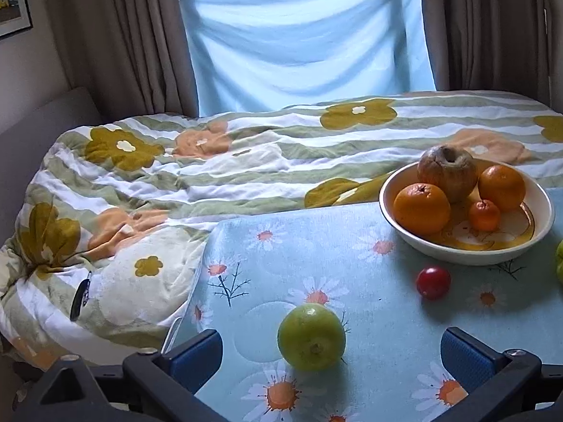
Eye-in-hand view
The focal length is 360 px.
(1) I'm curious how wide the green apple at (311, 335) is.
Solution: 5 centimeters
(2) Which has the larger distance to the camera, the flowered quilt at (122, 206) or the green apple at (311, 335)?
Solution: the flowered quilt
